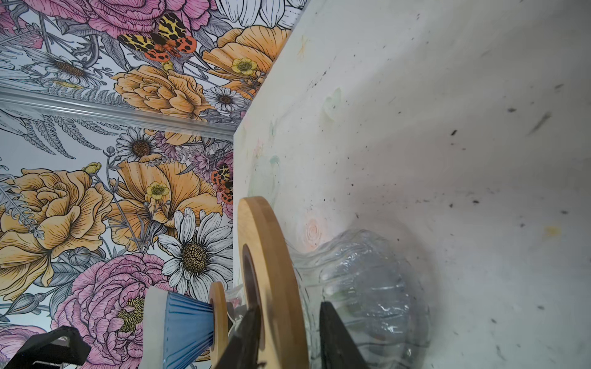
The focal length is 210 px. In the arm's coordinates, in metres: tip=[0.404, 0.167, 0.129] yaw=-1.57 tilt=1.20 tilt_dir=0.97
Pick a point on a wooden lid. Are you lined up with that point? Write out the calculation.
Wooden lid: pixel (272, 255)
Going straight down, the gripper lands at: (437, 279)
Error right in the image: about 0.006 m, ignoring height (the point only appears left of the landing spot because of the viewpoint)
Error up in the image: about 0.026 m
Image right, in the arm's axes = (cos(yaw), sin(yaw)) = (cos(-1.57), sin(-1.57)) = (0.001, -1.000)
Image up, in the arm's axes = (-sin(yaw), cos(yaw)) = (1.000, 0.001)
Move = error right * image right + error up * image up = 0.006 * (0.001, -1.000) + 0.026 * (1.000, 0.001) = (0.026, -0.006) m
New position = tip + move = (0.404, 0.167) + (0.026, -0.006) = (0.430, 0.161) m
Length of the move = sqrt(0.026^2 + (-0.006)^2) = 0.027 m
Lined up (within 0.02 m)? 0.027 >= 0.02, so no
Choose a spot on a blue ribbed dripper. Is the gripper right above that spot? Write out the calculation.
Blue ribbed dripper: pixel (188, 323)
Going straight down, the gripper lands at: (437, 279)
Error right in the image: about -0.194 m
Error up in the image: about -0.076 m
Image right, in the arm's axes = (cos(yaw), sin(yaw)) = (cos(-1.57), sin(-1.57)) = (0.001, -1.000)
Image up, in the arm's axes = (-sin(yaw), cos(yaw)) = (1.000, 0.001)
Move = error right * image right + error up * image up = -0.194 * (0.001, -1.000) + (-0.076) * (1.000, 0.001) = (-0.076, 0.194) m
New position = tip + move = (0.404, 0.167) + (-0.076, 0.194) = (0.328, 0.361) m
Length of the move = sqrt((-0.076)^2 + 0.194^2) = 0.208 m
Lined up (within 0.02 m)? 0.208 >= 0.02, so no
